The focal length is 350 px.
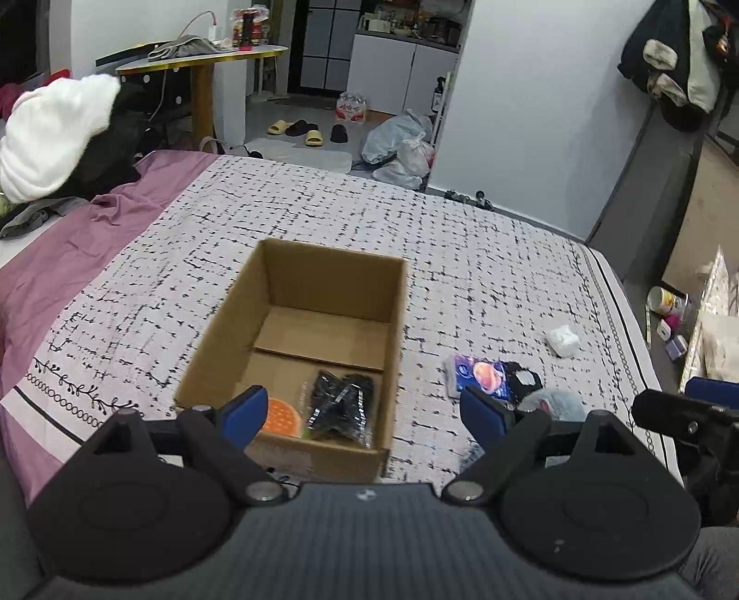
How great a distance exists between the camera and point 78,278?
0.402 metres

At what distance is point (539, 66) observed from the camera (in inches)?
41.71

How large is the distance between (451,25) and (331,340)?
9.628 ft

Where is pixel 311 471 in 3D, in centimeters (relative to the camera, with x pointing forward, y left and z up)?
(24.5, 4.2, -12.8)

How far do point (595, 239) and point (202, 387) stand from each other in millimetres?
1877

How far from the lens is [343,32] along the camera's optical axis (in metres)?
2.404

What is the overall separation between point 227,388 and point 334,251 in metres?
0.172

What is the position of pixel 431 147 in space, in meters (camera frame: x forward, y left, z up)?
(1.553, -0.328, 0.797)

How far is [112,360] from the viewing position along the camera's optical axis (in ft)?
1.019

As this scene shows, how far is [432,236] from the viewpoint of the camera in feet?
1.940

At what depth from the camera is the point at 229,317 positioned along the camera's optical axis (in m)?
0.295

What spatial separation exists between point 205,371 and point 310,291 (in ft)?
0.529

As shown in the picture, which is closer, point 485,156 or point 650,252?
point 650,252

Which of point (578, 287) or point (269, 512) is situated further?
point (578, 287)

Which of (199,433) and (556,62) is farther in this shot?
(556,62)

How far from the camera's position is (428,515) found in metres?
0.053

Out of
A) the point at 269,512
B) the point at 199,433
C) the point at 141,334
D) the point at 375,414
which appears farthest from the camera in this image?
the point at 141,334

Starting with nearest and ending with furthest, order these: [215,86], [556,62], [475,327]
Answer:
1. [475,327]
2. [556,62]
3. [215,86]

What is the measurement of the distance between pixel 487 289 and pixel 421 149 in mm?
1281

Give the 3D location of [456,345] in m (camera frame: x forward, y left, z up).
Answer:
(0.422, -0.116, -0.046)

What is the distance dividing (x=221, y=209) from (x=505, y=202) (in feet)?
4.746

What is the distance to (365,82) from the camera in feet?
7.620

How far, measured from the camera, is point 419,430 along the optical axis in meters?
0.324
